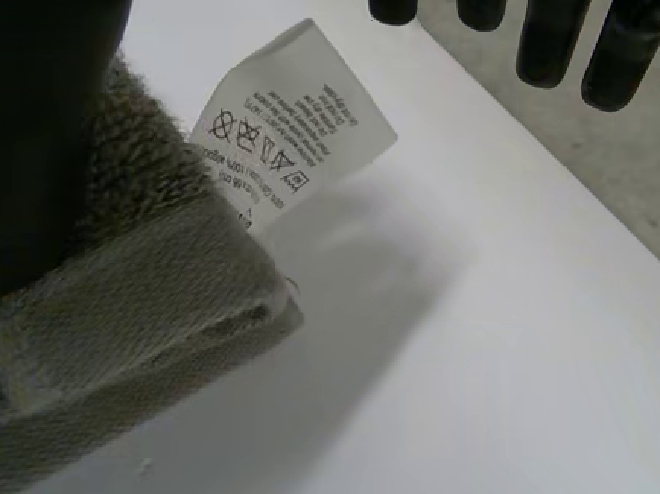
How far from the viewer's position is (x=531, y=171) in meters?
0.448

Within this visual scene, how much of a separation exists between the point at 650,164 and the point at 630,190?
2.7 centimetres

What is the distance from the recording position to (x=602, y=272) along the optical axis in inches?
15.90

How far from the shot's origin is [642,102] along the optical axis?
0.471 meters

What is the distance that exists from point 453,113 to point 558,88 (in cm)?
13.2

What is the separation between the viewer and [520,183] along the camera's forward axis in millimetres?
418

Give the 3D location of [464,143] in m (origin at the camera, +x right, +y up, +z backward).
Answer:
(0.092, 0.071, -0.403)

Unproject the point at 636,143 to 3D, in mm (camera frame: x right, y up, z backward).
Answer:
(258, 87, -485)

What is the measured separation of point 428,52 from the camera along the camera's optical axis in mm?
490

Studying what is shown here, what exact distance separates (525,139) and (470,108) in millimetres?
65

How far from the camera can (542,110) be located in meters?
0.511

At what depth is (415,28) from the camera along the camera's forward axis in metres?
0.516

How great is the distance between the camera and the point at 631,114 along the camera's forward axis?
18.86 inches

